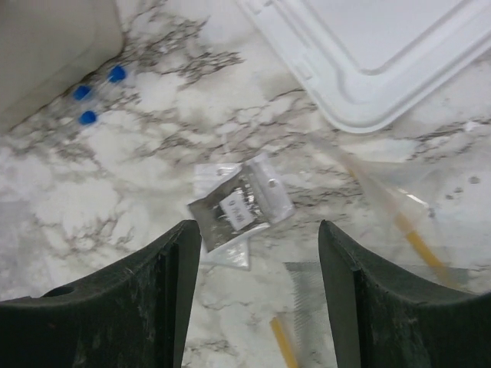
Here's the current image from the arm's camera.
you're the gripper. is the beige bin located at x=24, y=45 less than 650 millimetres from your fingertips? Yes.
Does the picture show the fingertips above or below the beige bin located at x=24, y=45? Below.
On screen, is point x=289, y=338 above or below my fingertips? Below.
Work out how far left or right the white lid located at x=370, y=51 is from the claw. 7.7 centimetres to the right.
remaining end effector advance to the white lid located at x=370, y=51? 14.4 centimetres.
